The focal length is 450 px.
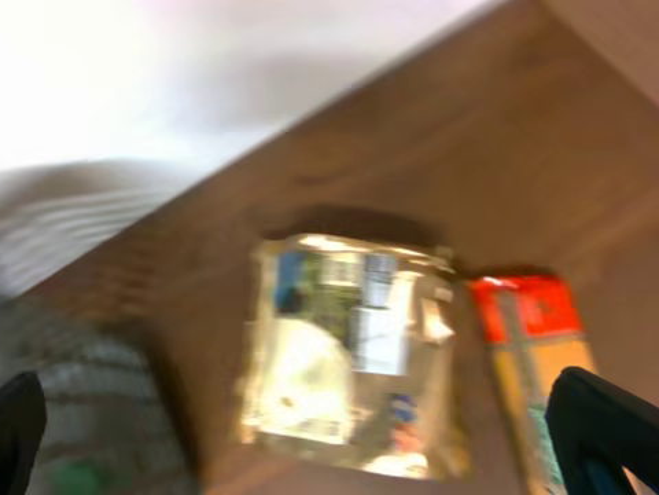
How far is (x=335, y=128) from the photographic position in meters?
0.573

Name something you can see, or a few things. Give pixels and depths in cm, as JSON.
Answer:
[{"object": "gold bag", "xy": [348, 358], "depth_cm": 42.7}]

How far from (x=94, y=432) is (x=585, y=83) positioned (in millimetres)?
624

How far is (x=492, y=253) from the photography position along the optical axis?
19.57 inches

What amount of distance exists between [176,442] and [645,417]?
0.485 m

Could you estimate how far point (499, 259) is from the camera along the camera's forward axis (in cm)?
49.4

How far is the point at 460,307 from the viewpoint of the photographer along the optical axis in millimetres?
485

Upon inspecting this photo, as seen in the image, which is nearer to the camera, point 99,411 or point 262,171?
point 99,411

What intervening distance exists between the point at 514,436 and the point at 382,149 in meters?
0.344

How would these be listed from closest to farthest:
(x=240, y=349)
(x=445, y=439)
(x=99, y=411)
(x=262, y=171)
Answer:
(x=99, y=411) < (x=445, y=439) < (x=240, y=349) < (x=262, y=171)

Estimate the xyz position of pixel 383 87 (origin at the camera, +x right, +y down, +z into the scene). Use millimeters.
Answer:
(70, -207, 581)

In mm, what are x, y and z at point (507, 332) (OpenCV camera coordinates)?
(176, 84, 453)

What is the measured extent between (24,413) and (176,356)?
45.6cm

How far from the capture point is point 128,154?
471 millimetres

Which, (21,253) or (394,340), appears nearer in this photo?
(394,340)

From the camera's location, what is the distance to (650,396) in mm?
436

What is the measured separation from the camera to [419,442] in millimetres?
397

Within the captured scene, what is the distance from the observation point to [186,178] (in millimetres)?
560
